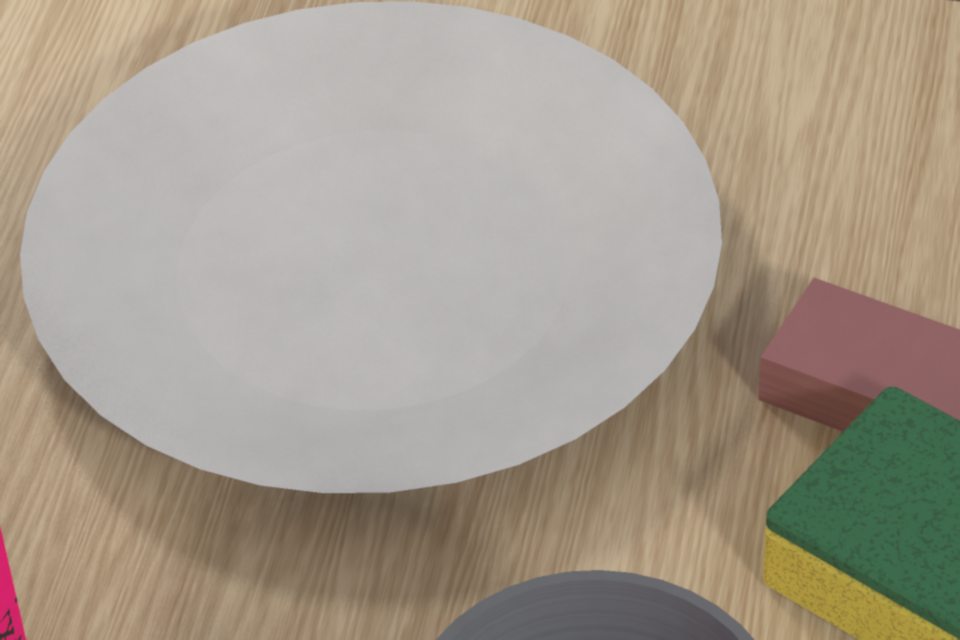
[INFO] the point at column 235, row 538 depth: 83 centimeters.
[INFO] the point at column 842, row 420 distance to camera: 84 centimeters.
[INFO] depth reading for the plate at pixel column 371, row 247: 90 centimeters.
